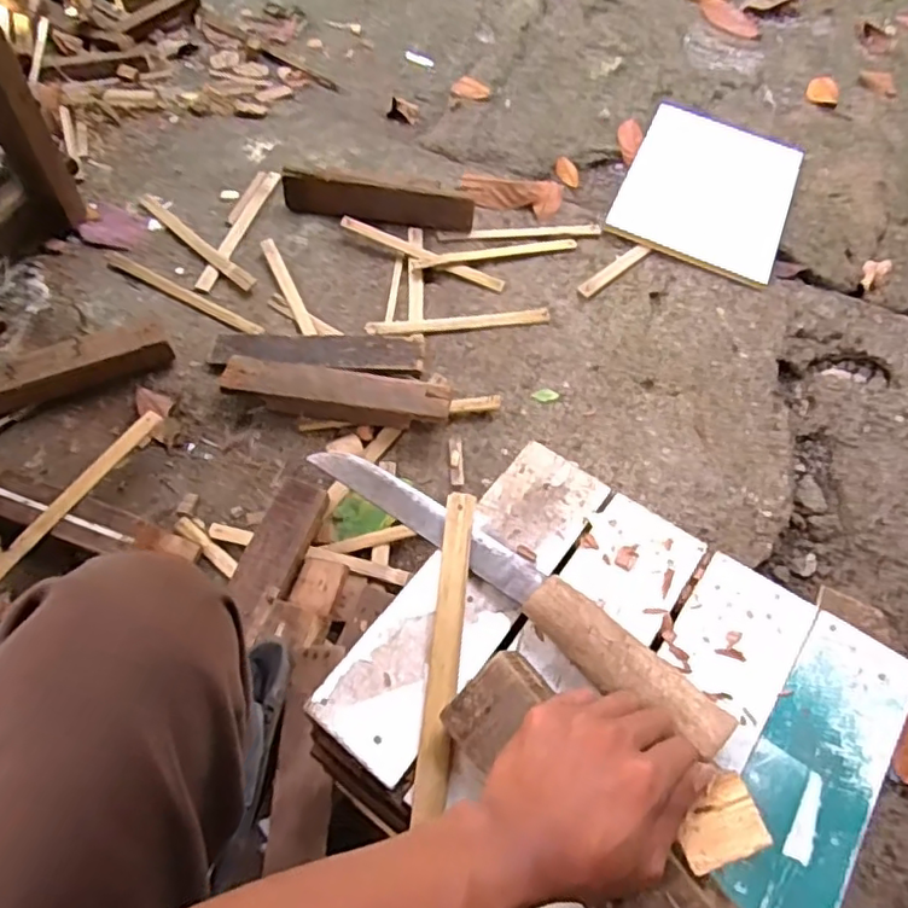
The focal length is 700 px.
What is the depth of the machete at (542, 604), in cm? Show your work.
Edges: (353, 456), (724, 745)
Real span ≈ 35.6 cm
Apparent span = √((724 - 353)² + (745 - 456)²) = 470 px
Distance = focal length × real span / apparent span = 700 × 35.6 / 470 = 53.0 cm
